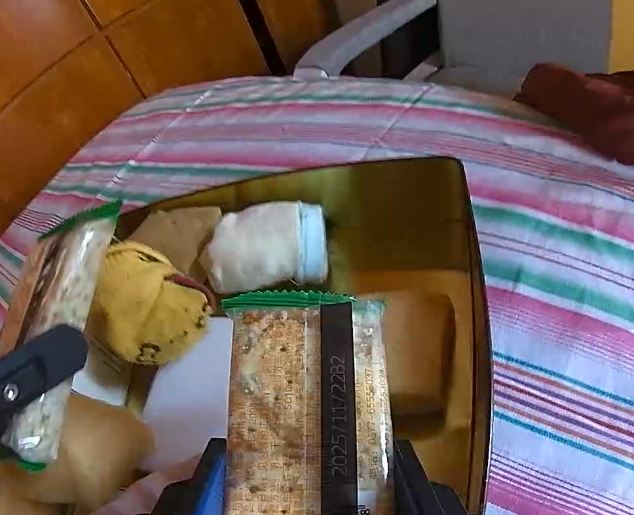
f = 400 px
- Please report the distance between the lens and the point at <122, 105>. Use cm. A rough figure will do.
- 78 cm.
- does the point at <370, 319> sit closer to the lens than the point at <380, 175> does
Write 1 for yes and 0 for no.
- 1
- Find the depth of the point at <553, 304>. Use cm. A rough figure will do.
- 19 cm.
- how far the point at <302, 11> from the point at <380, 175>
Use cm. A rough figure will do.
- 110 cm.
- distance from camera to the point at <78, 247>, in cm? A rough figure will do.
- 14 cm.
- Along the viewing direction, how far away is the point at <433, 463>, in cm? A rough figure will do.
- 16 cm.
- how far the point at <370, 319> from the point at <122, 105>
Use cm. A rough figure will do.
- 87 cm.
- How far into the scene is the point at <302, 11>, counting from the camera, in cm? A rough figure will do.
- 107 cm.
